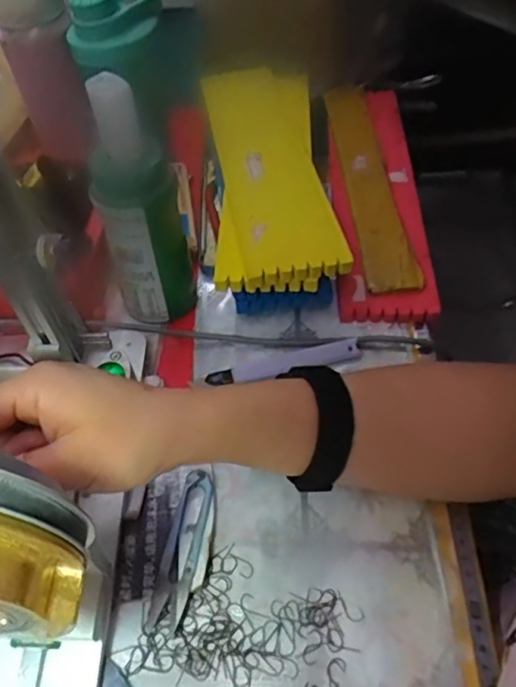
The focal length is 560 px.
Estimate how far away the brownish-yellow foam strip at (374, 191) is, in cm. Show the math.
Edge pixels: (348, 86), (395, 292)
Actual span: about 20.1 cm
Apparent span = sqrt((395 - 348)^2 + (292 - 86)^2) = 211 px
Depth = focal length * actual span / apparent span = 560 * 20.1 / 211 = 53.3 cm
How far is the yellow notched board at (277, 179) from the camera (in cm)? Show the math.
Edge pixels: (265, 68), (281, 292)
Actual span: about 20.6 cm
Apparent span = sqrt((281 - 265)^2 + (292 - 68)^2) = 225 px
Depth = focal length * actual span / apparent span = 560 * 20.6 / 225 = 51.3 cm
